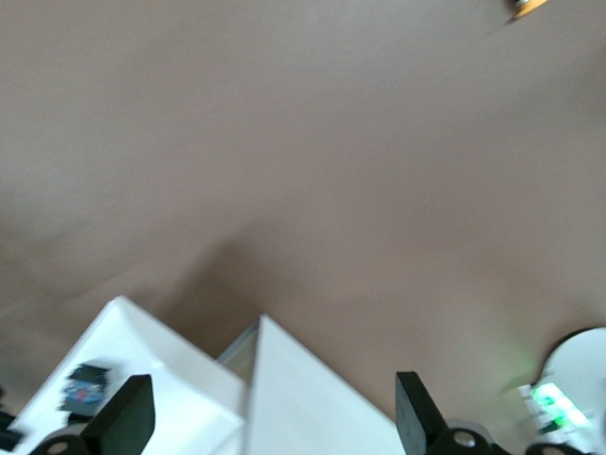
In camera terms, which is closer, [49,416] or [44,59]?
[49,416]

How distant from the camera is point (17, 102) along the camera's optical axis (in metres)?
0.487

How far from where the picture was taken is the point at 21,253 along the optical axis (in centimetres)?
53.7

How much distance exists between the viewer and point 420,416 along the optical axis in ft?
0.387

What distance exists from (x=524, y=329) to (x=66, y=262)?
660 millimetres

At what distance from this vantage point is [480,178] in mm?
546

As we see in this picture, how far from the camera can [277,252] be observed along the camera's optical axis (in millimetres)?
558

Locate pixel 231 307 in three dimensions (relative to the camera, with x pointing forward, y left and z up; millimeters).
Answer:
(574, 100, -112)

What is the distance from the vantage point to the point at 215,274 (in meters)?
0.561

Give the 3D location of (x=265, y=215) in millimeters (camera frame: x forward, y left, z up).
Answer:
(543, 49, 15)

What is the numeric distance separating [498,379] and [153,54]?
670 millimetres

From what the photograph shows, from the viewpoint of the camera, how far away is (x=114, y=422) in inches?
4.60

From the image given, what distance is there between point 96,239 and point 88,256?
0.027m

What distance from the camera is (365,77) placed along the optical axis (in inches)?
19.78

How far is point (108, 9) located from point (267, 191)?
27.7 centimetres

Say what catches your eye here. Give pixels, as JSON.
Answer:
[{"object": "drawer", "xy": [162, 369]}]

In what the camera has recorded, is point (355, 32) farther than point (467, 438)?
Yes

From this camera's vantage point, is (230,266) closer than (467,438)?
No
